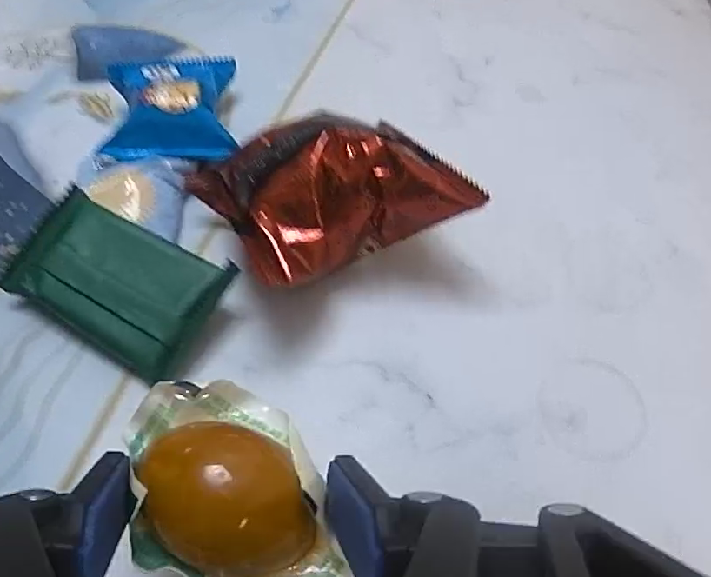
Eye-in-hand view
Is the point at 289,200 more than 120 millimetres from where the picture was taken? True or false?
True
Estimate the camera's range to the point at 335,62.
372 millimetres
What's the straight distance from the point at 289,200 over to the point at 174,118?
89 millimetres
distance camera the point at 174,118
276 millimetres
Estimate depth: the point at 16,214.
274 millimetres
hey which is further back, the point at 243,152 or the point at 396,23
The point at 396,23
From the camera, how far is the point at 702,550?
197 millimetres
